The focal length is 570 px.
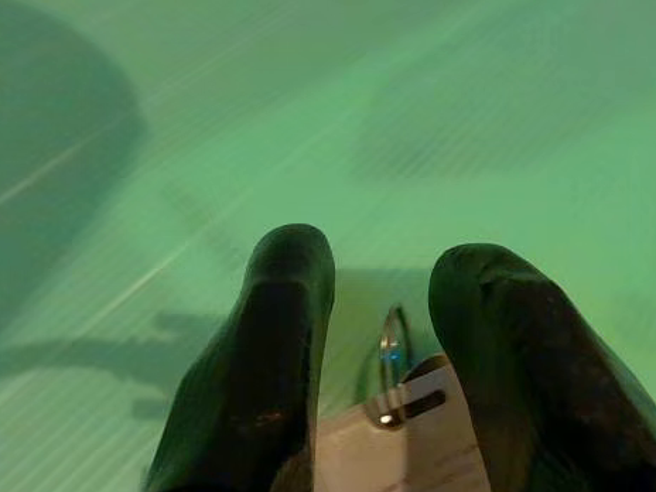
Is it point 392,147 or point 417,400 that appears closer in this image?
point 417,400

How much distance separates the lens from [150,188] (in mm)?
138

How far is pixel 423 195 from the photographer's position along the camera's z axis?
14.2cm

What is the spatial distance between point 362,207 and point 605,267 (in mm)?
59

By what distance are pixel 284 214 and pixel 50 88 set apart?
0.076 metres

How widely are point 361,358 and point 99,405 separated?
5.1 centimetres

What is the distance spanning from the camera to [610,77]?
0.174 meters

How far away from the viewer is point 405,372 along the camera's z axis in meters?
0.110

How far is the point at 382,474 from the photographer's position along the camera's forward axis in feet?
0.308

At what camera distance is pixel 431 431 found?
95 mm

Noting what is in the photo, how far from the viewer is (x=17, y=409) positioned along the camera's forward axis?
0.358 ft

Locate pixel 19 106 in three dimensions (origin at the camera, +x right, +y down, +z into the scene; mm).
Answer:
(-81, -36, 151)

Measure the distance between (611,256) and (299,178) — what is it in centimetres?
7.8

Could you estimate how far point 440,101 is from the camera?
163mm

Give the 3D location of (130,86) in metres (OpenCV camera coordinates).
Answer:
(-0.054, -0.044, 0.157)

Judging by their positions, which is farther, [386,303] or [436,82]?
[436,82]

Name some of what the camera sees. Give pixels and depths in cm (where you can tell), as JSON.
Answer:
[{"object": "metal ring", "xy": [389, 365]}, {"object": "white paper tag", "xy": [403, 450], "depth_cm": 9.5}]

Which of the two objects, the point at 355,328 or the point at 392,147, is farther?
the point at 392,147
